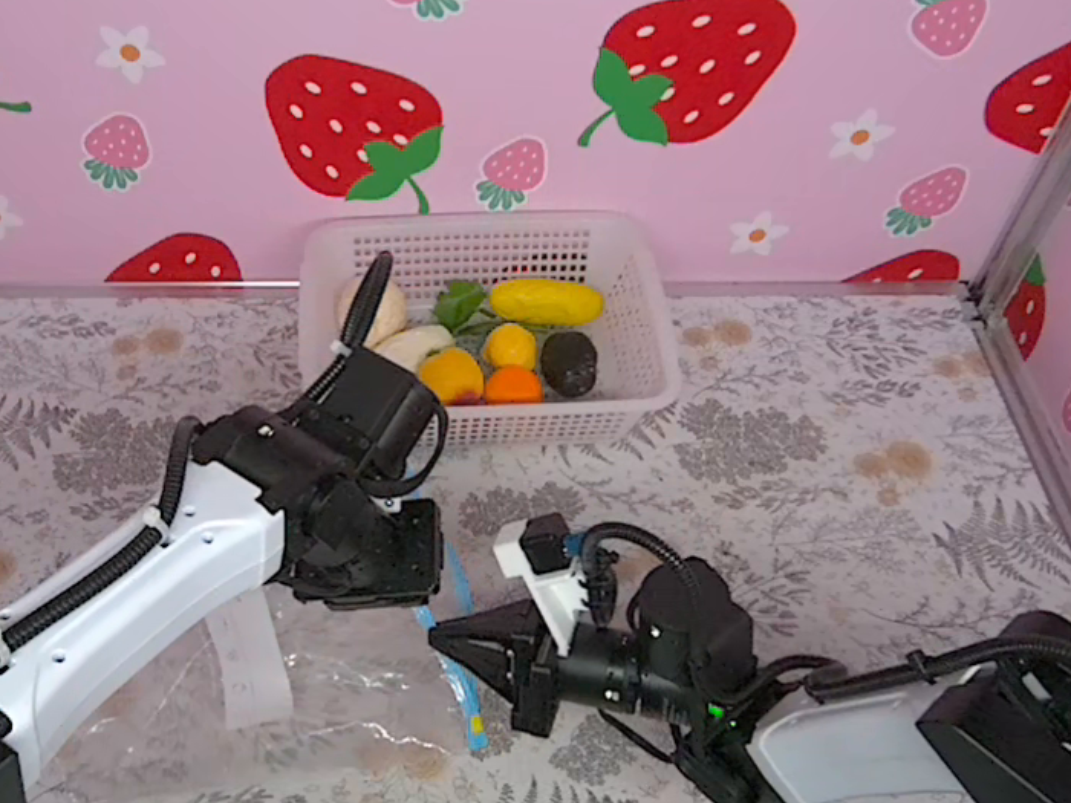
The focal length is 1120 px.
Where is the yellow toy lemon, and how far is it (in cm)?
(510, 347), 113.3 cm
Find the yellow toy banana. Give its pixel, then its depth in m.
(533, 302), 1.168 m
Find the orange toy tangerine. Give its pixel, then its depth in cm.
(510, 383), 111.0 cm
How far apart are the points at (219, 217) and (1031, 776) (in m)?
0.940
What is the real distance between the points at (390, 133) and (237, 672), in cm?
55.8
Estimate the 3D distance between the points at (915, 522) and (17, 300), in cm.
95.5
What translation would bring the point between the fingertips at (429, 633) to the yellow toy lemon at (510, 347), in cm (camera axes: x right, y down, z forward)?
8.9, -22.7, 30.0
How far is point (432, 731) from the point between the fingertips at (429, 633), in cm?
7.5
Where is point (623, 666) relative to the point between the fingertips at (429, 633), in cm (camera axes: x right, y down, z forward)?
13.1, 0.8, -6.8
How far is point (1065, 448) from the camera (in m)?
1.156
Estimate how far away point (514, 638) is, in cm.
78.0
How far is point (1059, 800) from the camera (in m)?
0.478
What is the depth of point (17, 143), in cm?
111.6
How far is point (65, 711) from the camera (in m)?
0.487
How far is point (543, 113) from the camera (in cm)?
111.3
